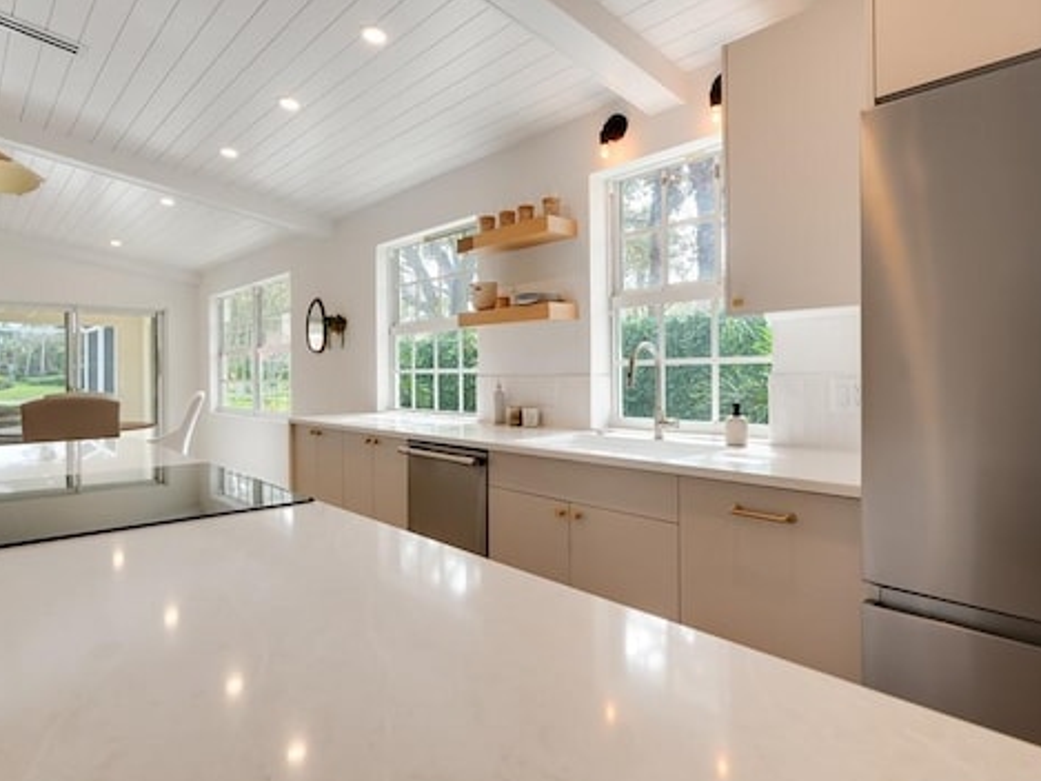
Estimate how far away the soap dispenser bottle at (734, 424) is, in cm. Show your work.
Opposite edges: (736, 401), (736, 447)
Real size ≈ 17.3 cm
Apparent size = 447 - 401 = 46 px
Focal length ≈ 620 px
Distance = focal length × real size / apparent size = 620 × 17.3 / 46 = 233.2 cm
